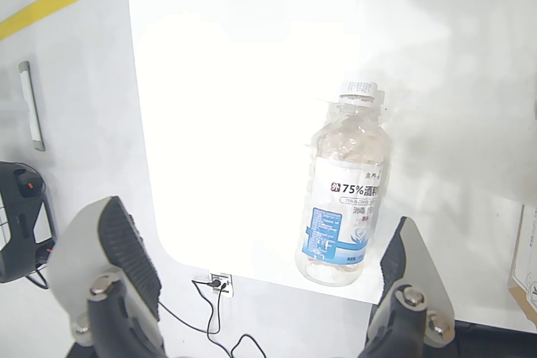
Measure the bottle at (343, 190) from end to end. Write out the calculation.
Actual size ≈ 17.6 cm
Endpoints: (330, 285), (359, 81)
Size in pixels = √((359 − 330)² + (285 − 81)²) = 206 px
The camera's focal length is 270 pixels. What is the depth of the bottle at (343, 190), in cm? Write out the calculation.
Distance = focal length × actual size / size in pixels = 270 × 17.6 / 206 = 23.1 cm
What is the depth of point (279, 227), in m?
0.320
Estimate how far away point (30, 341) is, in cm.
217.6
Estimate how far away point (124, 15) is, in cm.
106.1
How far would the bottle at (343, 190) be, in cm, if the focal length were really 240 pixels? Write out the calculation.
Distance = focal length × actual size / size in pixels = 240 × 17.6 / 206 = 20.5 cm
